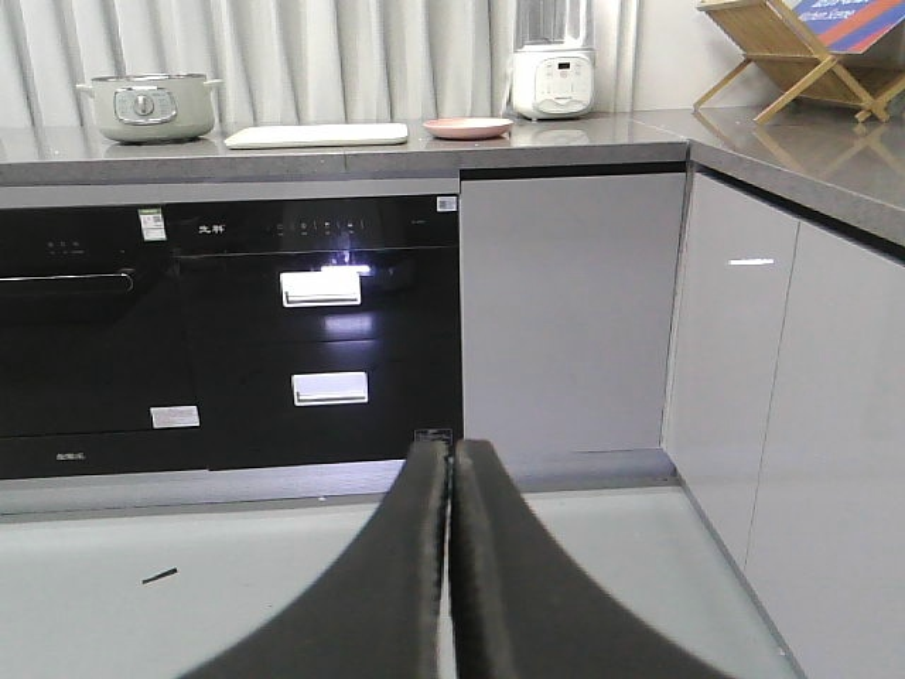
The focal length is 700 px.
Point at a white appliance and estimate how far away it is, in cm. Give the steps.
Position in the image: (555, 28)
Opposite edges: (514, 60), (593, 60)
Span in the image = 593 − 514 = 79 px
Actual span ≈ 19.7 cm
Distance from the camera = focal length × actual span ÷ span in the image = 700 × 19.7 ÷ 79 = 174.6 cm
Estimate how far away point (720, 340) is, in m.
1.304
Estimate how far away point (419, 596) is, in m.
0.072
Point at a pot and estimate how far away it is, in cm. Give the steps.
Position in the image: (159, 106)
Opposite edges: (148, 75), (152, 140)
Span in the image = √((152 − 148)² + (140 − 75)²) = 65 px
Actual span ≈ 13.1 cm
Distance from the camera = focal length × actual span ÷ span in the image = 700 × 13.1 ÷ 65 = 141.1 cm
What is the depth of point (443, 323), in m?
1.523
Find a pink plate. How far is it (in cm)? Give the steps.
Position in the image: (478, 128)
Opposite edges: (426, 128), (509, 128)
Span in the image = 509 − 426 = 83 px
Actual span ≈ 17.8 cm
Distance from the camera = focal length × actual span ÷ span in the image = 700 × 17.8 ÷ 83 = 150.1 cm
